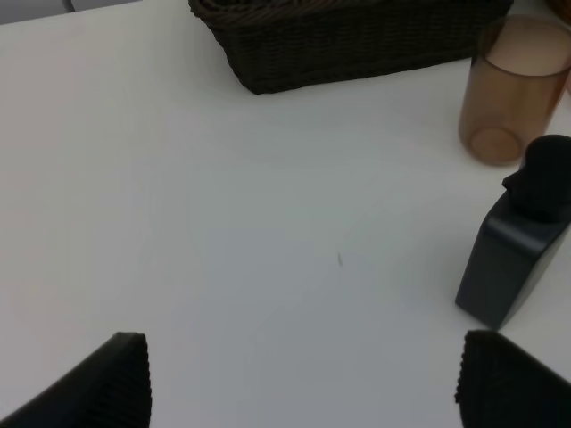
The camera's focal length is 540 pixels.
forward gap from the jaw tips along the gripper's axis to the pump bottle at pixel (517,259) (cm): 15
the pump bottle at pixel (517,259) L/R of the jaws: right
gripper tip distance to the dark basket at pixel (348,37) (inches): 15
